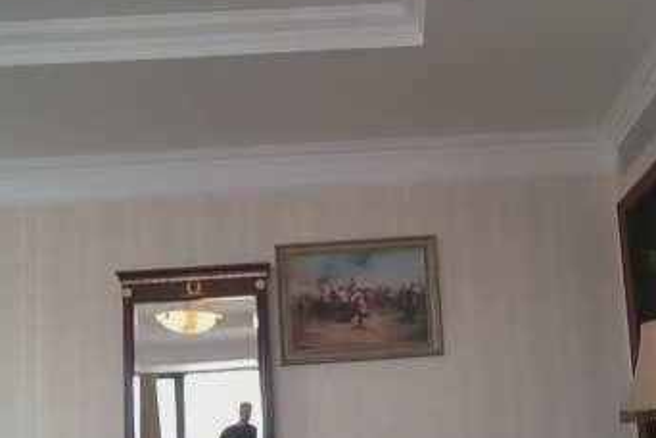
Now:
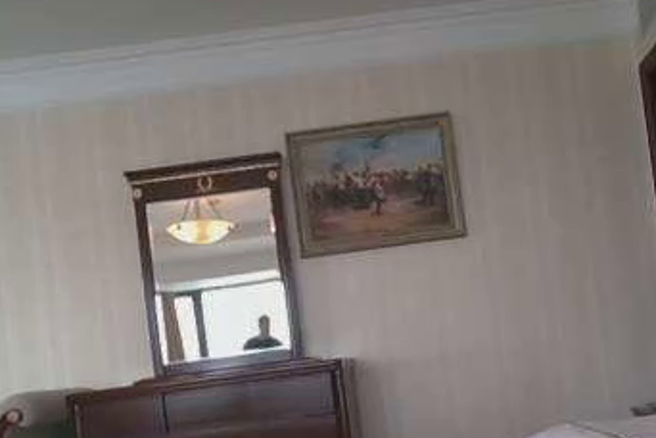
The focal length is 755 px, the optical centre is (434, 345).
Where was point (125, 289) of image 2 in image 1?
[105, 383]
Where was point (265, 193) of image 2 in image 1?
[252, 300]
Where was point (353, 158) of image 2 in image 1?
[339, 273]
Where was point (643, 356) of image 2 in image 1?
out of view
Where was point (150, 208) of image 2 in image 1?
[138, 307]
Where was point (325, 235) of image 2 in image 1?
[306, 345]
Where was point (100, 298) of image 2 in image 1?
[79, 392]
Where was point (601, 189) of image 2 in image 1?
[576, 317]
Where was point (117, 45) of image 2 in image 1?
[123, 152]
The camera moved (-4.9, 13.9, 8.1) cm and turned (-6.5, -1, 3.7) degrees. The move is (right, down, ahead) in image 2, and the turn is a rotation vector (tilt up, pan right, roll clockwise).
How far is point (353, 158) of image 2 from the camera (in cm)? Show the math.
Same point in image 1: (339, 273)
Lens distortion: small
Without the rotation = (339, 273) rotated by (6.5, 1, -3.7) degrees = (344, 192)
Shift in y = 192 - 158 = 34 px
Pixels from centre = 192 - 345 = -153 px
Depth = (focal length * move down - pixels from centre * move ahead) / shift = (755 * 13.9 - (-153) * 8.1) / 34 = (10494.5 - (-1239.3)) / 34 = 11733.8 / 34 = 345.1 cm
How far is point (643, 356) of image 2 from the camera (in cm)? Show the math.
Same point in image 1: out of view, so can't triangulate
Estimated depth ~ 350.7 cm
